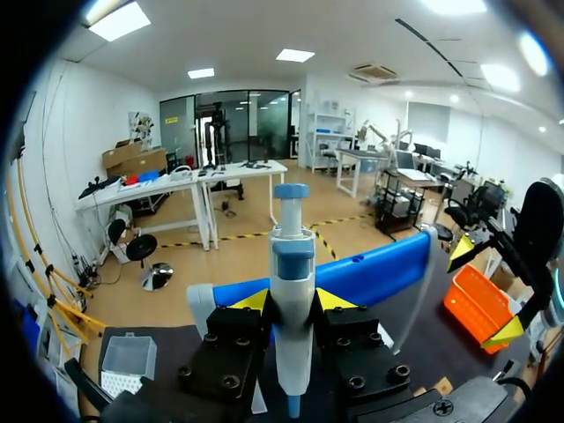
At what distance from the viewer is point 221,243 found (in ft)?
6.152

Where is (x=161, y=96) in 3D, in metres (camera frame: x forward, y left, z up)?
(3.479, 3.694, 3.542)

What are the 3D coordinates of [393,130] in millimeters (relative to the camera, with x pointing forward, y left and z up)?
(4803, -3255, 2842)

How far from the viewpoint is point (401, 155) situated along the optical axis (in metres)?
1.840

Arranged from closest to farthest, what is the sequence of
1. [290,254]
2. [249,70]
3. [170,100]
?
[290,254]
[249,70]
[170,100]

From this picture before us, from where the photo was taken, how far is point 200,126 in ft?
14.549

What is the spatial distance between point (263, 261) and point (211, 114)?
4.815 metres

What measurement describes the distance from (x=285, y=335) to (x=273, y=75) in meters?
5.448

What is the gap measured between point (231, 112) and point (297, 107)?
6.601 feet

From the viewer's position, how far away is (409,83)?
103.73 inches

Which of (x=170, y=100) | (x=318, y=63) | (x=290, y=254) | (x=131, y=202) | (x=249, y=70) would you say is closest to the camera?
(x=290, y=254)

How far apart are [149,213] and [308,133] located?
3.903 meters

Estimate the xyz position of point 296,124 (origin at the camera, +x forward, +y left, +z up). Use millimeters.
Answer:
(5320, -175, 2994)

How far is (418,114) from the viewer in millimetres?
4087

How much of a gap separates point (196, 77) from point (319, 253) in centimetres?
489.7

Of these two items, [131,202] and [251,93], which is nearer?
[131,202]

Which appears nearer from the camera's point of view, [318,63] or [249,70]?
[318,63]

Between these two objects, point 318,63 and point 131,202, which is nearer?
point 131,202

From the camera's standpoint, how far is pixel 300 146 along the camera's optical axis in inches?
185.86

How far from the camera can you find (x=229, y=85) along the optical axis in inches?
161.54

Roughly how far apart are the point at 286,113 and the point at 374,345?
6042mm

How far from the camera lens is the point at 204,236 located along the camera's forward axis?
1.676 m

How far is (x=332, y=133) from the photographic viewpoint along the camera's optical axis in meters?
4.123
